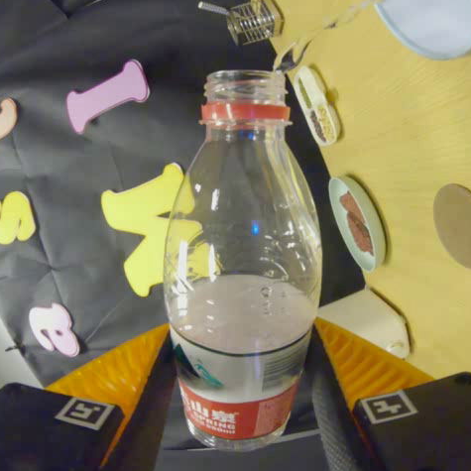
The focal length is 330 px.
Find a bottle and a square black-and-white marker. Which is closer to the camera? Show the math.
Bottle: pixel (242, 238), depth ≈ 9.8 cm
Square black-and-white marker: pixel (388, 407), depth ≈ 6.1 cm
Comparison: 6.1 < 9.8
Answer: square black-and-white marker
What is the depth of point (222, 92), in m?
0.101
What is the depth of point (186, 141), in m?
0.837
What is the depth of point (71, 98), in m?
0.923
